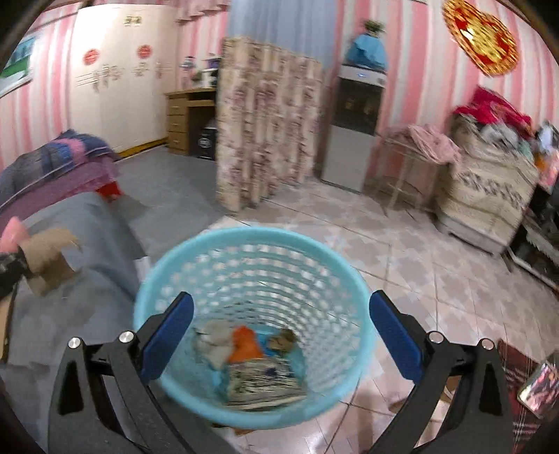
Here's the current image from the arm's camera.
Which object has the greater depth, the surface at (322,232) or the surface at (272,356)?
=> surface at (322,232)
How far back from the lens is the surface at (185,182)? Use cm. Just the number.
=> 156.0
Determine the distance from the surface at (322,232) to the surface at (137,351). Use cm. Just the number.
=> 116.5
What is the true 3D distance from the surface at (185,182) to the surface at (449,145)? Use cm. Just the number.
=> 191.1
